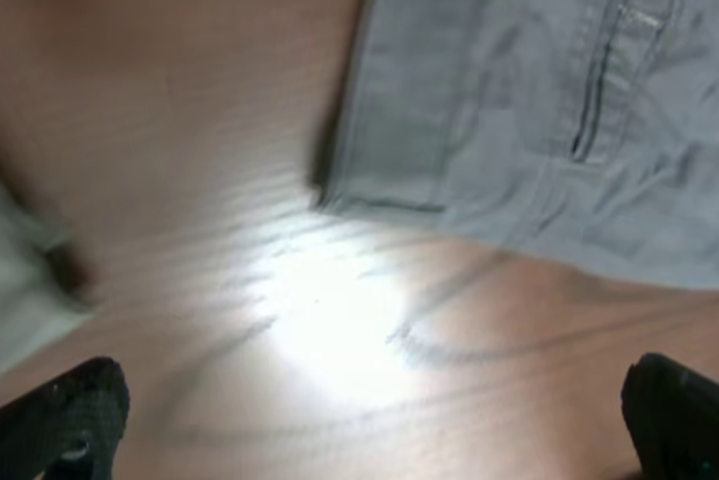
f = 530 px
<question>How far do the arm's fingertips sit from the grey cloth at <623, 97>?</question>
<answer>Approx. 187 millimeters</answer>
